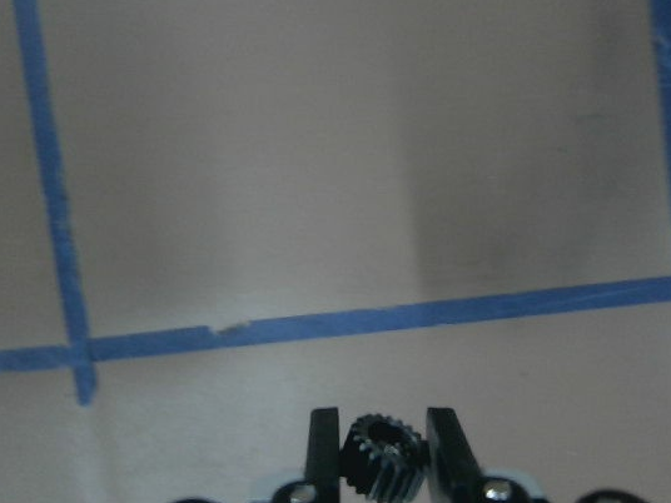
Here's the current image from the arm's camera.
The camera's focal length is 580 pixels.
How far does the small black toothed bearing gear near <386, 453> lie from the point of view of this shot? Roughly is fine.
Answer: It's about 15 centimeters away.
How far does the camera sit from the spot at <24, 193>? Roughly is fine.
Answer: 24 centimeters.
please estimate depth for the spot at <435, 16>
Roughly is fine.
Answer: Estimated at 22 centimeters.
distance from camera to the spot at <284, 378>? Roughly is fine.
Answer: 24 centimeters.
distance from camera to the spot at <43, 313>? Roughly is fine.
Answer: About 24 centimeters from the camera.
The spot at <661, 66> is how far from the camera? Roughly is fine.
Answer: 22 centimeters, roughly.
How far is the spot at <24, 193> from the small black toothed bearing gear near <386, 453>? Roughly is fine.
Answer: Best guess: 18 centimeters.
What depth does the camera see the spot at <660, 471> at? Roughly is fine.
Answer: Close to 23 centimeters.
